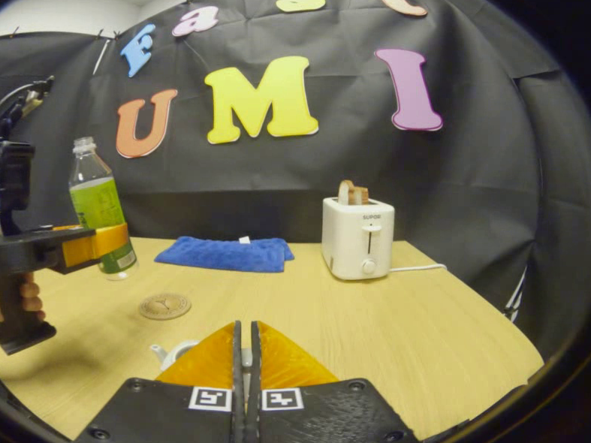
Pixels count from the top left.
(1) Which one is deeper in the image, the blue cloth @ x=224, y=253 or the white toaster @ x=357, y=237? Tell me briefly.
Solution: The farther one is the blue cloth.
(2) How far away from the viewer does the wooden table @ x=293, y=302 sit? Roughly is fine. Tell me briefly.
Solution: Estimated at 0.40 meters.
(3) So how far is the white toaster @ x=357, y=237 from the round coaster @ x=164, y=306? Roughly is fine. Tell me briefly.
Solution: roughly 0.38 meters
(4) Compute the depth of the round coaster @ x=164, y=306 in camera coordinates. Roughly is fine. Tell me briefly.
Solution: Estimated at 0.35 meters.
